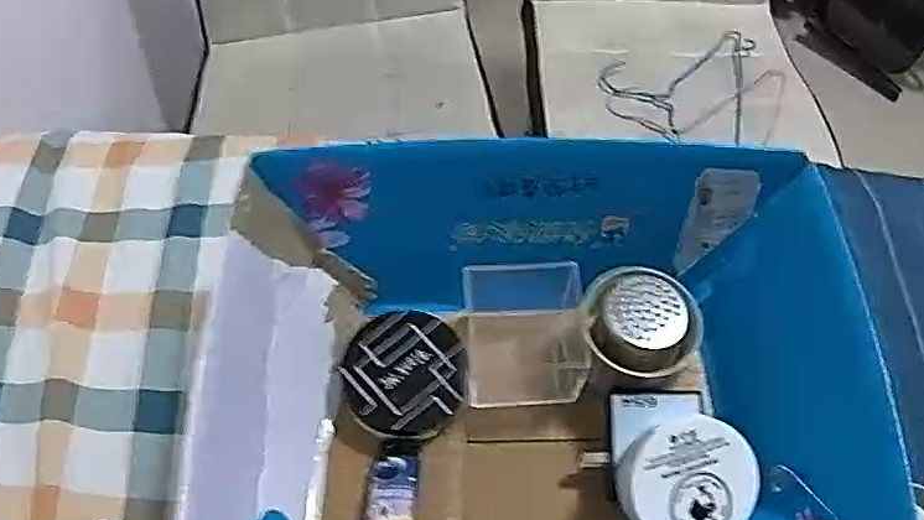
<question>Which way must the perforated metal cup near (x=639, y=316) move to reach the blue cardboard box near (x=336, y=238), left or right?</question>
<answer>Left.</answer>
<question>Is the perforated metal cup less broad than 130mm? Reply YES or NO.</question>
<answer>YES.</answer>
